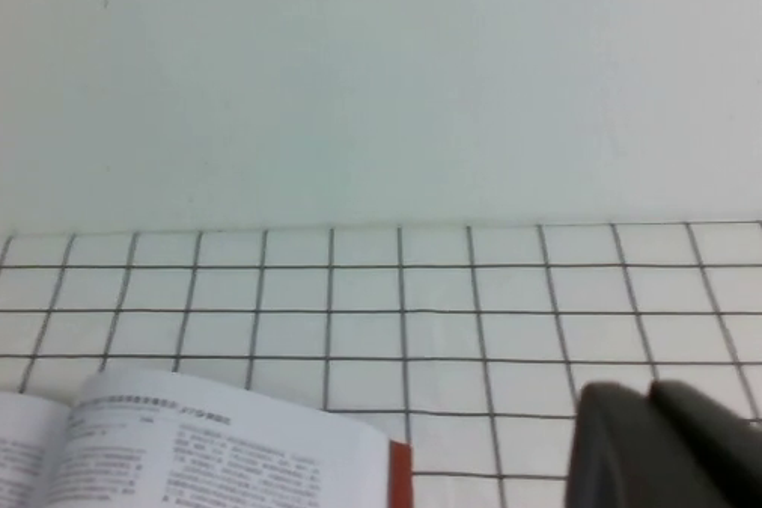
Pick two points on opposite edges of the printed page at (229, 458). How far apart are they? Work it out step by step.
True size: about 18.1 cm
Endpoints: (60, 458), (387, 458)
Size in the image = 387 - 60 = 327 px
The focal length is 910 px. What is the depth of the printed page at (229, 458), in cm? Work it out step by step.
Distance = focal length * true size / size in the image = 910 * 18.1 / 327 = 50.4 cm
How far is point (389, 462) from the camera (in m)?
0.503
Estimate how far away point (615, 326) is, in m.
0.567
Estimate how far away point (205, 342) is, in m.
0.588
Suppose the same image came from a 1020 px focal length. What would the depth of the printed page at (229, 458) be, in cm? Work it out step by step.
Distance = focal length * true size / size in the image = 1020 * 18.1 / 327 = 56.5 cm
